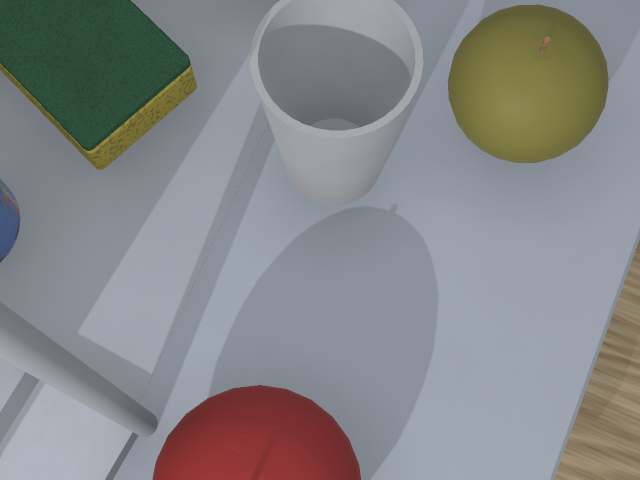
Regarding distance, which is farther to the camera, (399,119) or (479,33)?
(479,33)

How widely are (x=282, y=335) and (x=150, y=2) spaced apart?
18.3cm

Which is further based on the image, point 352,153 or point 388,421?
point 388,421

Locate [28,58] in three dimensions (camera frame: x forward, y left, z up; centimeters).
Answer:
(45.7, 13.3, 8.3)

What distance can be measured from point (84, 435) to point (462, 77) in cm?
22.4

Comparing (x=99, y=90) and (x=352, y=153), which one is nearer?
(x=352, y=153)

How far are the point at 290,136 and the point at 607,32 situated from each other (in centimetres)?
20.2

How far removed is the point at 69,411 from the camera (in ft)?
1.40

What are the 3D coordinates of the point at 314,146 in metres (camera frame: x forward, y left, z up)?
(0.379, 0.002, 0.036)

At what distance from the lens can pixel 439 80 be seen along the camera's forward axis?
1.600 ft

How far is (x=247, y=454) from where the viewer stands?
36.3 cm

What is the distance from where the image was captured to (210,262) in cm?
46.2

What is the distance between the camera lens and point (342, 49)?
0.42 metres

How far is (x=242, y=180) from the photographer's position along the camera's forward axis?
1.552 feet

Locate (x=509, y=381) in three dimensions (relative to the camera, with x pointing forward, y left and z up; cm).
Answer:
(44.5, -8.5, -6.3)

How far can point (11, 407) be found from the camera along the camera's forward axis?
27.5 centimetres

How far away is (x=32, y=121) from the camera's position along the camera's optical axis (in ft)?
1.58

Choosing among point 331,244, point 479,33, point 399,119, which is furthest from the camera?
point 331,244

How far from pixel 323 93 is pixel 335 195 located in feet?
0.15

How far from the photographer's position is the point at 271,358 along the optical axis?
0.45 m

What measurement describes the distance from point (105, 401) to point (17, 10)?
0.703 feet

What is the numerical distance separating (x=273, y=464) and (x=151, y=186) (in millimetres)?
166

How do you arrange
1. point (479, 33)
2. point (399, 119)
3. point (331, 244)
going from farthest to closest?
point (331, 244) → point (479, 33) → point (399, 119)
